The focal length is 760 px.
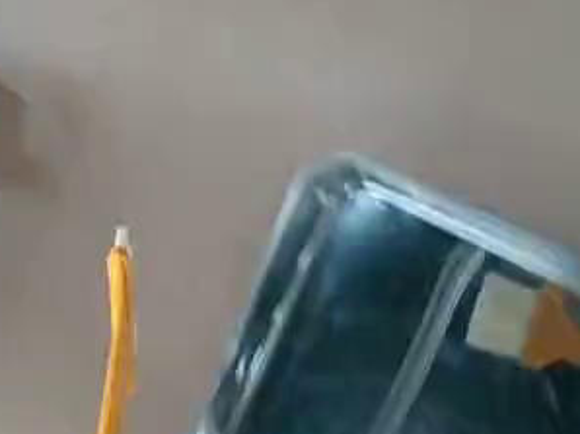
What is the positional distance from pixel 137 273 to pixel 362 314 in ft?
0.537

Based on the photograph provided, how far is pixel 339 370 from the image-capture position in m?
0.366

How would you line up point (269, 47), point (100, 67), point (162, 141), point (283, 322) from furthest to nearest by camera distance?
point (100, 67) > point (162, 141) > point (269, 47) > point (283, 322)

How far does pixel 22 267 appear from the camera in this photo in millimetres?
541

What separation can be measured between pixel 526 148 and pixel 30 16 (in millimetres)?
411

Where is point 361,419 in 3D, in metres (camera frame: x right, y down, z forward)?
(0.031, 0.093, 0.356)

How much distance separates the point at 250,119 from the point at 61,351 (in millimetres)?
212

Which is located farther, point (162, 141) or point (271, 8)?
point (162, 141)

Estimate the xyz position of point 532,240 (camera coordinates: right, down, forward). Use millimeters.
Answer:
(91, 9, 309)

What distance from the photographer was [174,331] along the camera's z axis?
0.436 m

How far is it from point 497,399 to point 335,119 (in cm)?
15.1

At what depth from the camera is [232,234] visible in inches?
16.46

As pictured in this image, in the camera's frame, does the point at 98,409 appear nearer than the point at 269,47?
No

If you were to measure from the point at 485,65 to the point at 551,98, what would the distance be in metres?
0.033

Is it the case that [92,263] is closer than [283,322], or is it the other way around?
[283,322]

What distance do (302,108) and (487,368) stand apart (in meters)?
0.159

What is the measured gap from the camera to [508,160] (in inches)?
13.09

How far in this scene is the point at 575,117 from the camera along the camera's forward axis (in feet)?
1.046

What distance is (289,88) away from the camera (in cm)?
40.7

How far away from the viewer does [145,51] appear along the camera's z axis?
19.02 inches

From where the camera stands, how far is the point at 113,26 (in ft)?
1.663

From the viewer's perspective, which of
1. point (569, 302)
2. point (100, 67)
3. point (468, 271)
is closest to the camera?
point (569, 302)

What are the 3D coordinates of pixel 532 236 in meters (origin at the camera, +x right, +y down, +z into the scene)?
(0.092, 0.008, 0.311)
